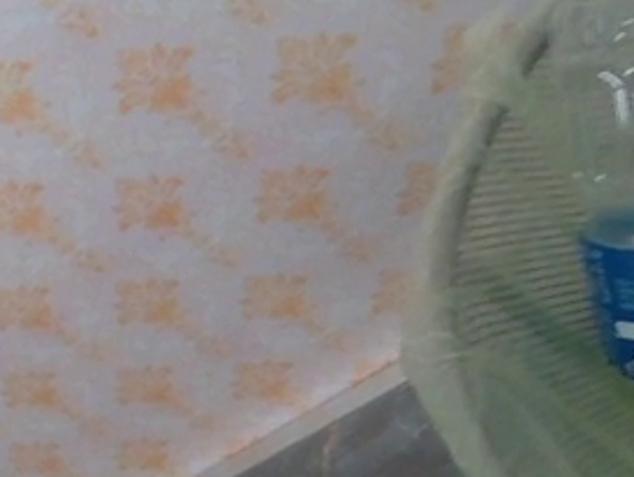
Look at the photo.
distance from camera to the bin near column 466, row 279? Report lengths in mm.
Maybe 272 mm.
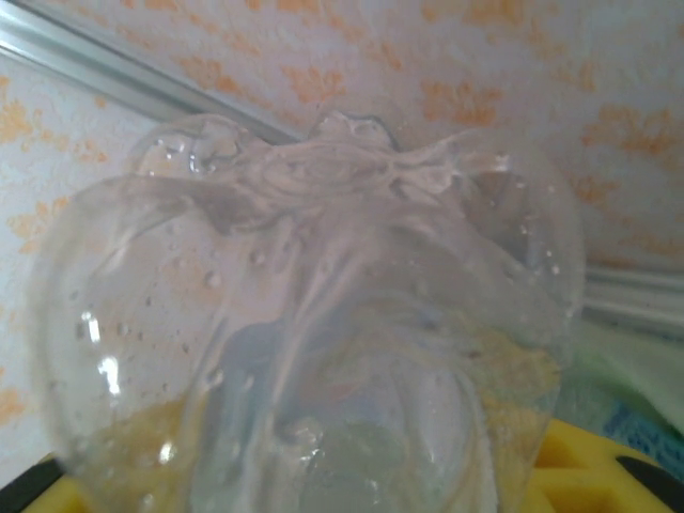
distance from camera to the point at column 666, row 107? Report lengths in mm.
Maybe 180 mm.
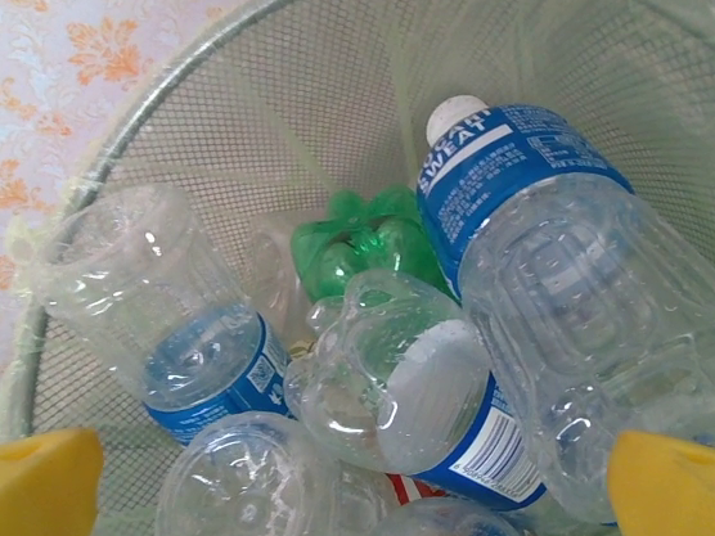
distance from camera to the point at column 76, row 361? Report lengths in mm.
Maybe 200 mm.
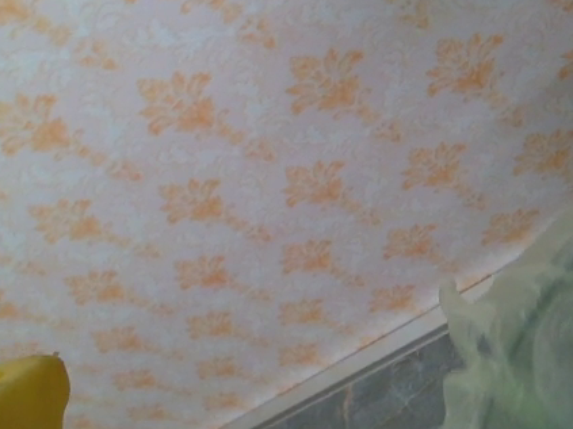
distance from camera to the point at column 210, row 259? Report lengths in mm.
Maybe 470 mm.
